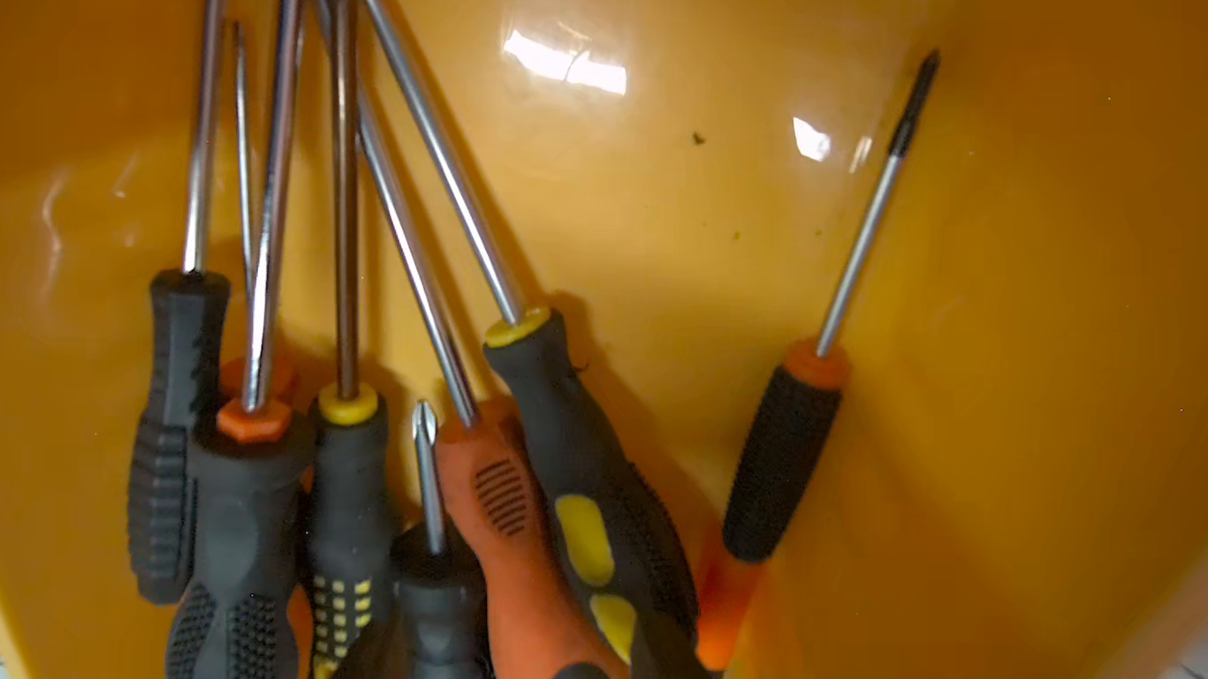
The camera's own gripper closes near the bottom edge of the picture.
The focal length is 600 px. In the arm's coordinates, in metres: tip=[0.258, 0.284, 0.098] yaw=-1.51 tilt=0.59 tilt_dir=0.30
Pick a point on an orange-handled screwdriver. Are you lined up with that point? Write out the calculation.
Orange-handled screwdriver: pixel (531, 565)
Where the gripper would land: (546, 581)
Offset right in the picture ≈ -0.003 m
Offset up in the picture ≈ 0.003 m
Picture right, in the arm's axes = (cos(yaw), sin(yaw)) = (cos(-1.51), sin(-1.51)) = (0.061, -0.998)
Picture up, in the arm's axes = (-sin(yaw), cos(yaw)) = (0.998, 0.061)
Move = offset right * picture right + offset up * picture up = -0.003 * (0.061, -0.998) + 0.003 * (0.998, 0.061) = (0.003, 0.003) m
Goal = tip + move = (0.258, 0.284) + (0.003, 0.003) = (0.261, 0.287) m
Distance to move = sqrt(0.003^2 + 0.003^2) = 0.004 m
Lined up (within 0.02 m)? 0.004 < 0.02, so yes
